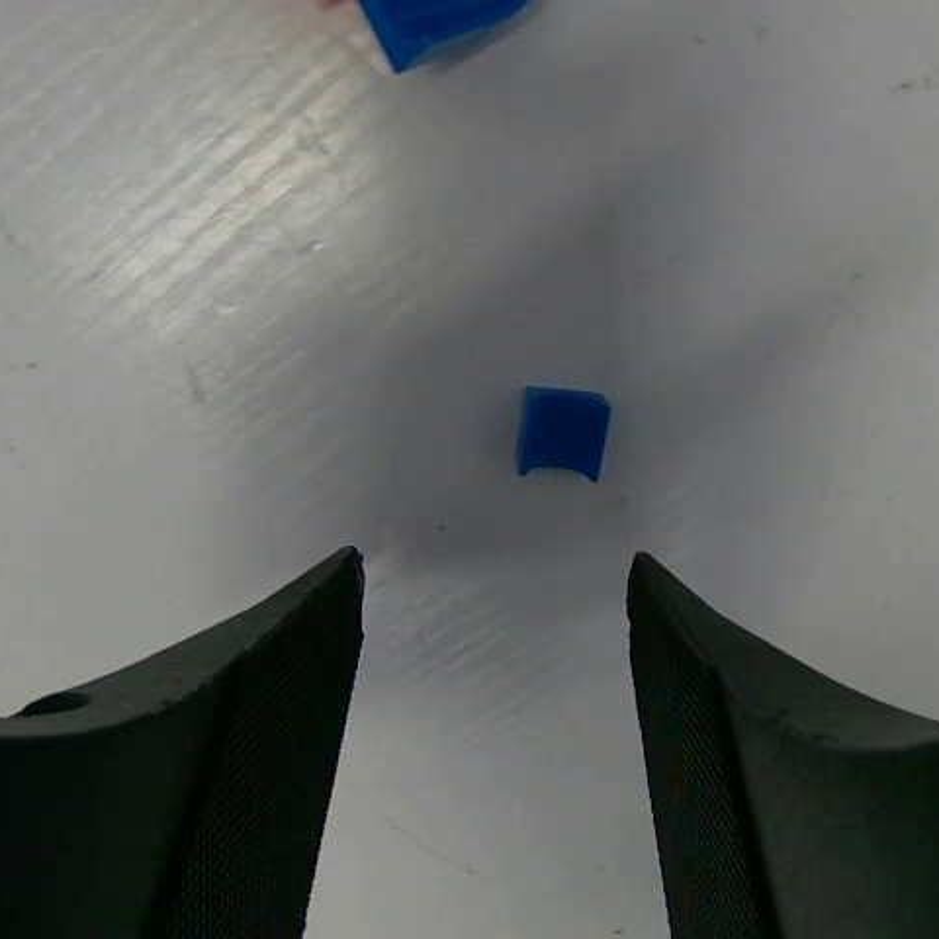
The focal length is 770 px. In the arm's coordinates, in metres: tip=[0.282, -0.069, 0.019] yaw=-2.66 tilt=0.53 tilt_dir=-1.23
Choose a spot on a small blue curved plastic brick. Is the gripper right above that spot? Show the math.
Small blue curved plastic brick: at (562, 435)
Spot straight below the gripper: (491, 535)
Offset right in the picture: about 0.014 m
Offset up in the picture: about 0.023 m
Picture right, in the arm's axes = (cos(yaw), sin(yaw)) = (cos(-2.66), sin(-2.66)) = (-0.886, -0.463)
Picture up, in the arm's axes = (-sin(yaw), cos(yaw)) = (0.463, -0.886)
Move = offset right * picture right + offset up * picture up = 0.014 * (-0.886, -0.463) + 0.023 * (0.463, -0.886) = (-0.002, -0.027) m
Target = tip + move = (0.282, -0.069) + (-0.002, -0.027) = (0.280, -0.096) m
Distance to move = sqrt((-0.002)^2 + (-0.027)^2) = 0.027 m
Lined up (within 0.02 m)? 0.027 >= 0.02, so no
